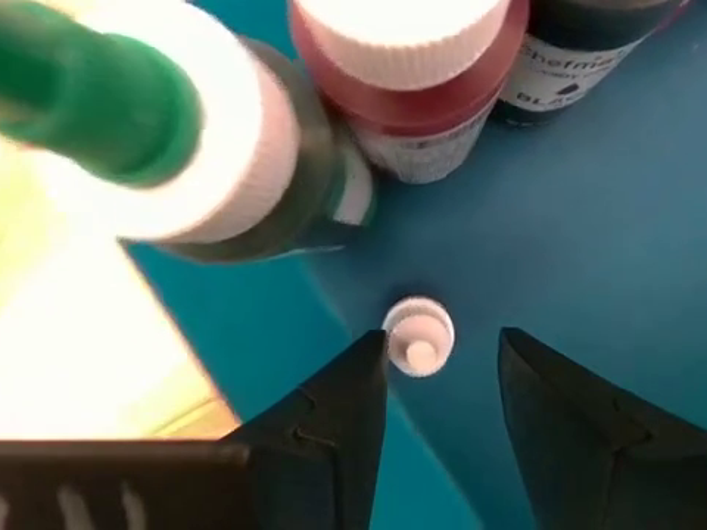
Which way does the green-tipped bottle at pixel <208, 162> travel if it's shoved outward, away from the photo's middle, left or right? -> left
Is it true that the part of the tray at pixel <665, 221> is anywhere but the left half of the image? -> yes
